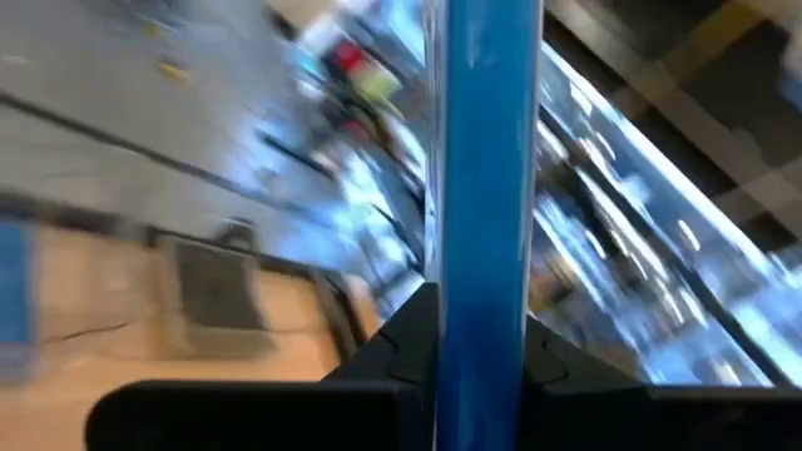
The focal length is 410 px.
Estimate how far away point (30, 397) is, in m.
0.34
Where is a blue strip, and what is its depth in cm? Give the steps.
Location: (491, 31)
Edge pixels: (442, 224), (530, 226)
Apparent span = √((530 − 442)² + (226 − 224)²) = 88 px
Real span ≈ 1.2 cm
Distance from the camera = focal length × real span ÷ apparent span = 410 × 1.2 ÷ 88 = 5.6 cm
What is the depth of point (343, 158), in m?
3.46
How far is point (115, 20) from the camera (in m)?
2.48
